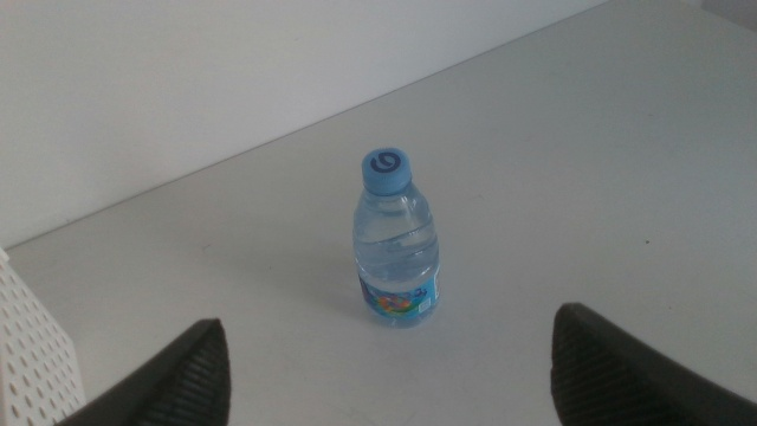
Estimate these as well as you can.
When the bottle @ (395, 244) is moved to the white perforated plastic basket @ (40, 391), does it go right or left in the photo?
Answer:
left
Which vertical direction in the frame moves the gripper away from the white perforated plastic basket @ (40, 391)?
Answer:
up
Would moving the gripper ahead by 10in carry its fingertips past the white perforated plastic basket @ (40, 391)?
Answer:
yes
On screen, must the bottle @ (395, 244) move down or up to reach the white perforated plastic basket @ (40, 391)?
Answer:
down
